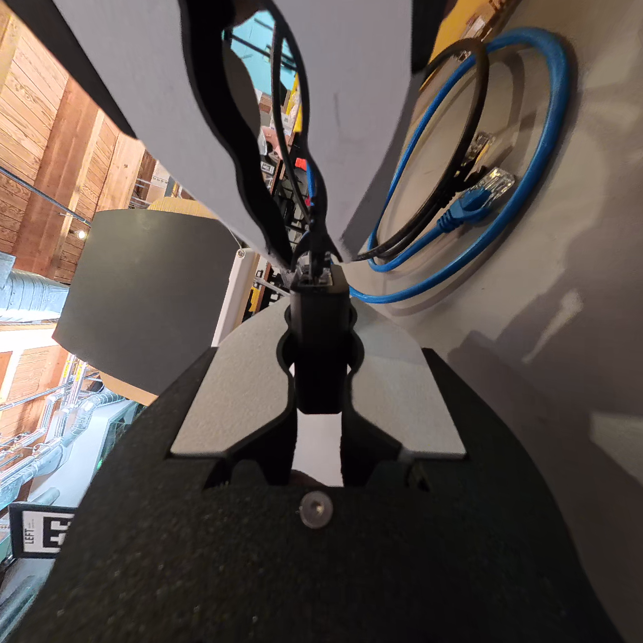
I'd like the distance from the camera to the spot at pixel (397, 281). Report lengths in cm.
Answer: approx. 21.1 cm
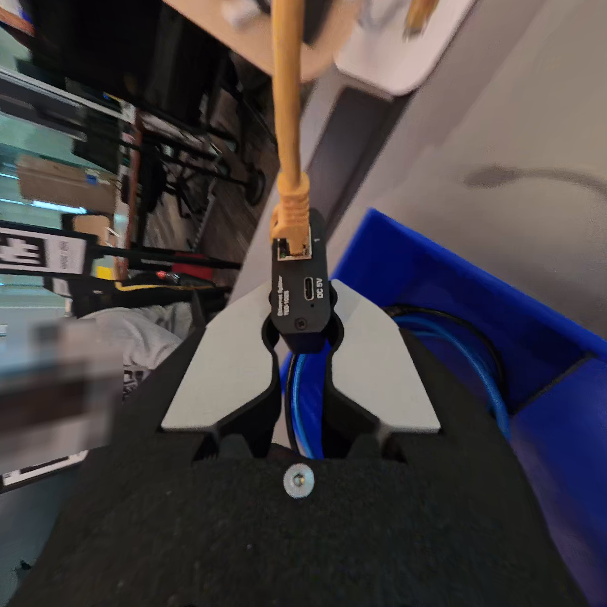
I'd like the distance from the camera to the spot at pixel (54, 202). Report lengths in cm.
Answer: approx. 425.0 cm
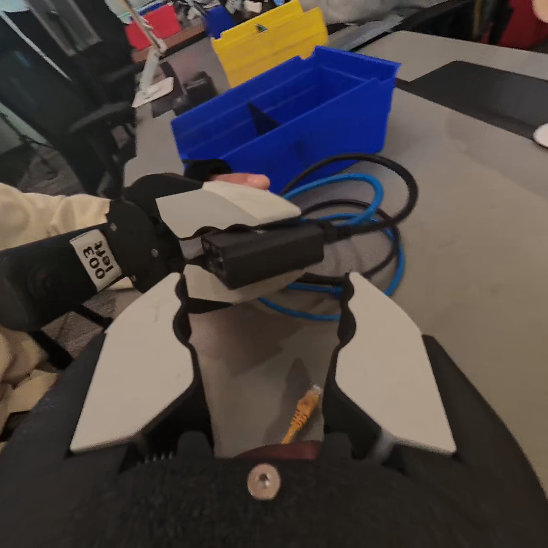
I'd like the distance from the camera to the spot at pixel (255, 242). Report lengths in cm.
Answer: approx. 13.1 cm
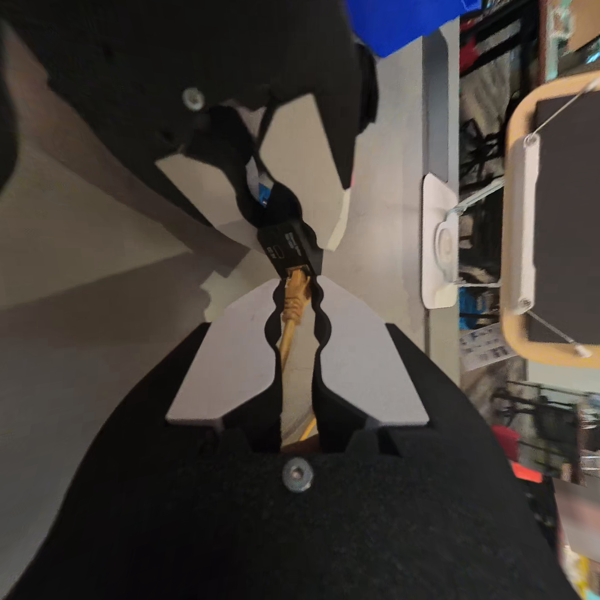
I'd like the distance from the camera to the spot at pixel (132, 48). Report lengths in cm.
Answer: approx. 6.8 cm
